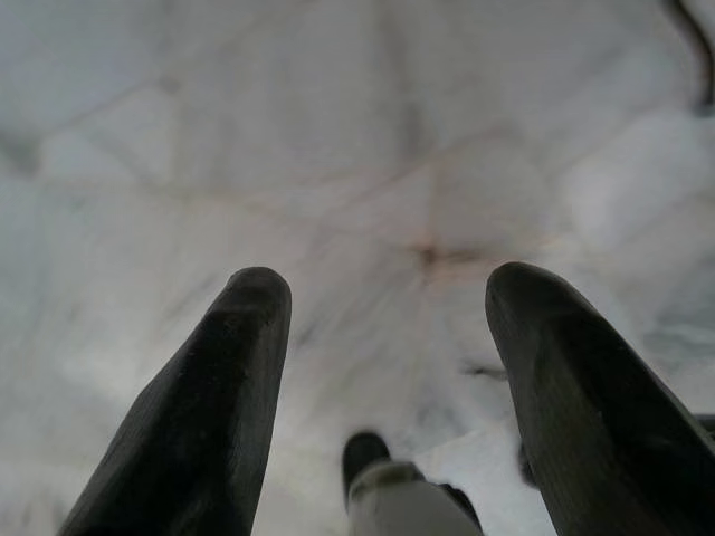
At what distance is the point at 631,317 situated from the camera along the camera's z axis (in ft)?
2.24

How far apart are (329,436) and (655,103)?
2.759 ft

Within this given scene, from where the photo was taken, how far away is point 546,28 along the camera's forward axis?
2.814 ft

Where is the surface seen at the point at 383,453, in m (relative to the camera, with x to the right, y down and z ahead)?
(0.027, 0.251, 0.613)

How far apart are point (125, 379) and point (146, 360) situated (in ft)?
0.13

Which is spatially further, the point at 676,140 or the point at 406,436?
the point at 676,140

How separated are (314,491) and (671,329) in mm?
580

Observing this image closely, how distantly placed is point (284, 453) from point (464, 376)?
273 millimetres

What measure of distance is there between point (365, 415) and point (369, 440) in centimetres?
3.3

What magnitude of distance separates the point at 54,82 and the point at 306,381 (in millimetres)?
734

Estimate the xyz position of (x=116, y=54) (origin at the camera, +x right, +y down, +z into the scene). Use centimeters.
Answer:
(-45.8, -39.9, 83.3)

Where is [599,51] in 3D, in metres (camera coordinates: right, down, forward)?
(0.449, -0.414, 0.859)

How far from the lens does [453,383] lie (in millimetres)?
644

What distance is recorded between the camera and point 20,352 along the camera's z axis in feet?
2.06

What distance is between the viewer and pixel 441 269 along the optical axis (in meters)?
0.66

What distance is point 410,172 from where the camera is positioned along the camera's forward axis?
0.70 m

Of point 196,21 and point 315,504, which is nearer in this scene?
point 315,504

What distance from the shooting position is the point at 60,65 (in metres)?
0.84

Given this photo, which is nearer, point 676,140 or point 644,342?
point 644,342

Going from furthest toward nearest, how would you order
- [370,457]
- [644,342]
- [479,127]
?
[479,127]
[644,342]
[370,457]

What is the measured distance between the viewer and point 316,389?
0.63 meters

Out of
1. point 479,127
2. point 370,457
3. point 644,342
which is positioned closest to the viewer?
point 370,457

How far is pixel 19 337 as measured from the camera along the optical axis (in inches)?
24.76
